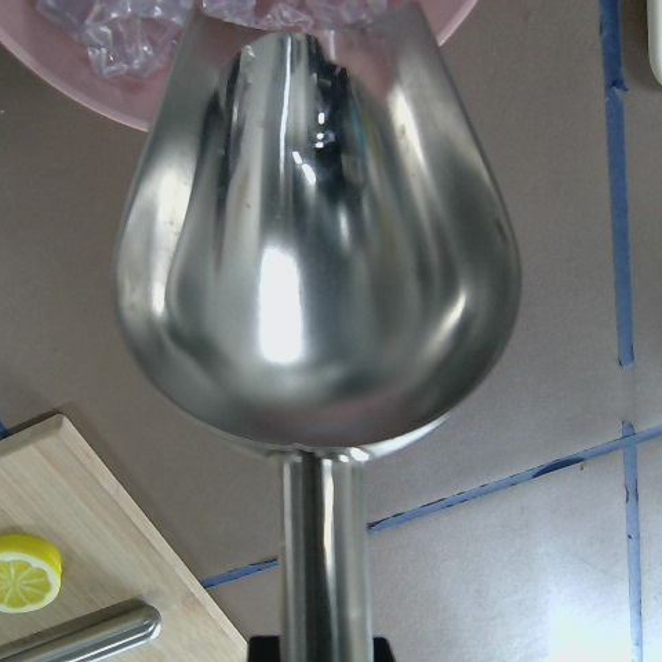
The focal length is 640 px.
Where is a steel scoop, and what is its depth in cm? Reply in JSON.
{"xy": [316, 275], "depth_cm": 12.0}
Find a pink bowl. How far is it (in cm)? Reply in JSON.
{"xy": [127, 99], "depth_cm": 23.0}
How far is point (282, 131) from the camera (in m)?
0.121
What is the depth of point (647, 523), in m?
0.525
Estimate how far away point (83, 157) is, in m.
0.324
